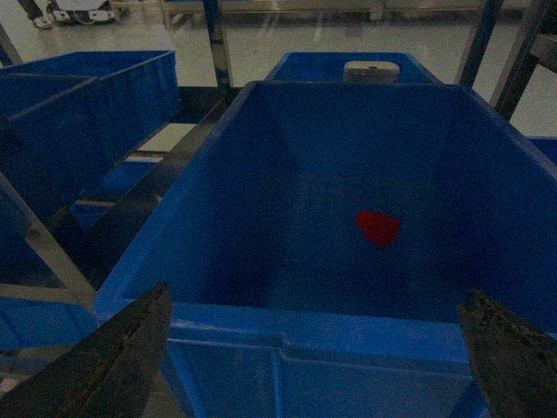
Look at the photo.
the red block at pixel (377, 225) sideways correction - right: 4.6 inches
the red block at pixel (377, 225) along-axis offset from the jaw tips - 13.2 inches
